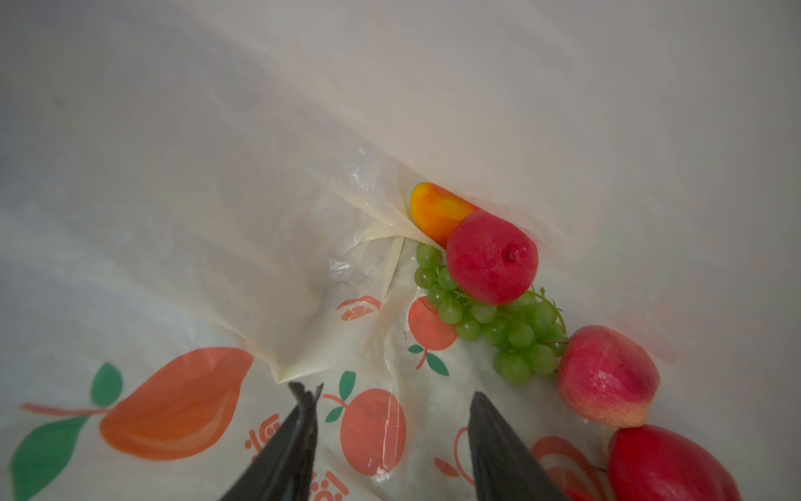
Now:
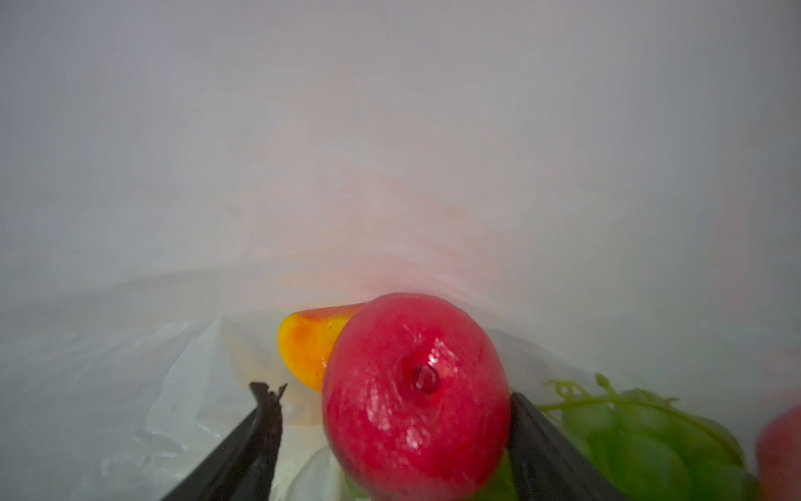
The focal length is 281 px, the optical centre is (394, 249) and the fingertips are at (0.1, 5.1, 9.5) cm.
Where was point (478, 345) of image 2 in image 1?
[534, 256]
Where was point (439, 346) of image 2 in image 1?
[522, 249]
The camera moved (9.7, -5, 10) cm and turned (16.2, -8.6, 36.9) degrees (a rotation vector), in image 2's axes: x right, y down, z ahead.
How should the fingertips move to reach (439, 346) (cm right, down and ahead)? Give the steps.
Match in image 1: (522, 249)
Lens distortion: small
Corrected for the turn = (522, 249) rotated by (-16.2, 8.6, -36.9) degrees = (571, 229)
Parallax in x = 571 − 439 = 132 px
Pixels from centre = 571 − 394 = 177 px
Depth = (focal length × move right − pixels from centre × move ahead) ÷ parallax = (281 × 9.7 − 177 × 10) ÷ 132 = (2725.7 − 1770) ÷ 132 = 955.7 ÷ 132 = 7.2 cm
Right of the camera = (x − centre x) × depth ÷ focal length = (439 − 394) × 7.2 ÷ 281 = 1.2 cm
Down from the camera = (y − centre y) × depth ÷ focal length = (346 − 249) × 7.2 ÷ 281 = 2.5 cm
From the fingertips = (right, down, depth) − fingertips = (1.2, 2.5, 7.2) − (0.1, 5.1, 9.5) = (1.1, -2.6, -2.3) cm
If I closed now, would that point be between the fingertips? no
